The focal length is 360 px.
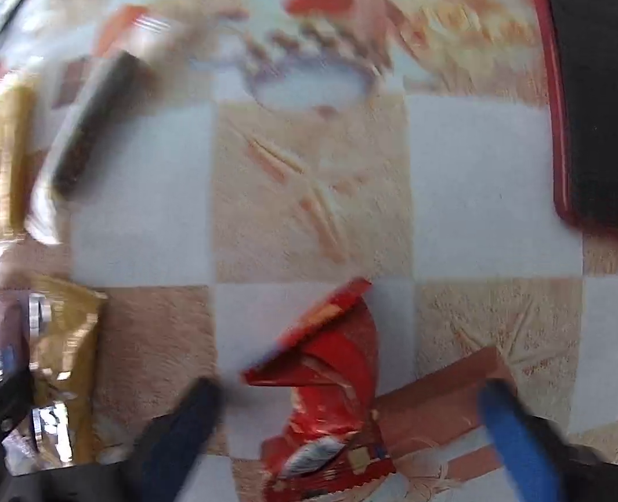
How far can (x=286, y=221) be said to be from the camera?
4.33 inches

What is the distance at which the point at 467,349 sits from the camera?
0.106m

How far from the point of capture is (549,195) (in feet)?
0.339

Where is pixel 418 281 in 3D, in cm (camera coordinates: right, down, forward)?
(3.4, 0.9, 10.6)

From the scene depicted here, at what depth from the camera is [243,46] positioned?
0.377 ft

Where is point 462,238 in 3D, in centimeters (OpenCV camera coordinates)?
(4.8, -0.5, 10.6)

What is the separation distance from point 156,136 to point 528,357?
0.154 metres

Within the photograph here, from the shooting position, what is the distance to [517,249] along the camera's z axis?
0.341 feet

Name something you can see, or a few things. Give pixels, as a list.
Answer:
- red case [614, 107]
- crumpled red packet [329, 397]

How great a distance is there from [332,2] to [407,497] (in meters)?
0.188

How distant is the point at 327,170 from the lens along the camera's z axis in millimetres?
110

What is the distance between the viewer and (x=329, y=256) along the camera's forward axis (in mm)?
108

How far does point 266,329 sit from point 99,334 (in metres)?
0.067

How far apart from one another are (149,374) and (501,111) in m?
0.155

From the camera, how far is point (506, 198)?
105 mm
